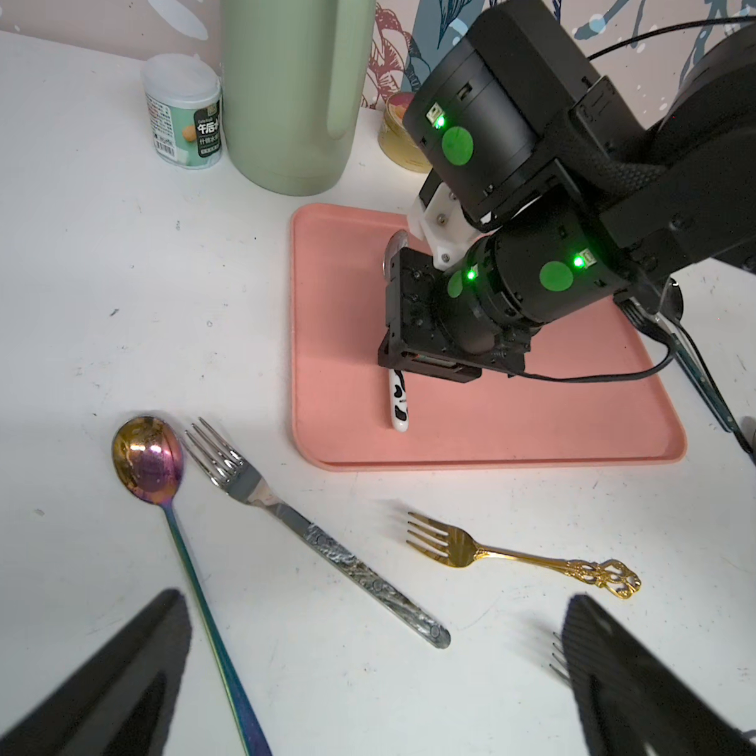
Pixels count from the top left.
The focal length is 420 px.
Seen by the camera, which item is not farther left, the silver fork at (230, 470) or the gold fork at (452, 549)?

the gold fork

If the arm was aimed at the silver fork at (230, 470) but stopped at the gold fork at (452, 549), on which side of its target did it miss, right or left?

right

